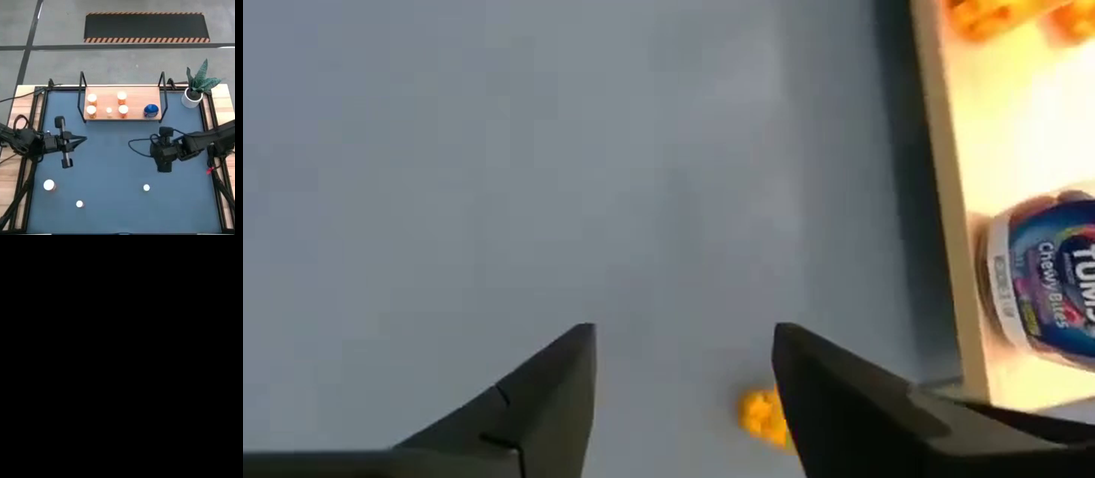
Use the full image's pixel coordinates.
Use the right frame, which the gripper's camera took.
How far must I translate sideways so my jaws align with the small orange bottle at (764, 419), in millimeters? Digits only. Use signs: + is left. -38
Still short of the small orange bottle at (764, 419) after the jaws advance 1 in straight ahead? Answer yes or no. Yes.
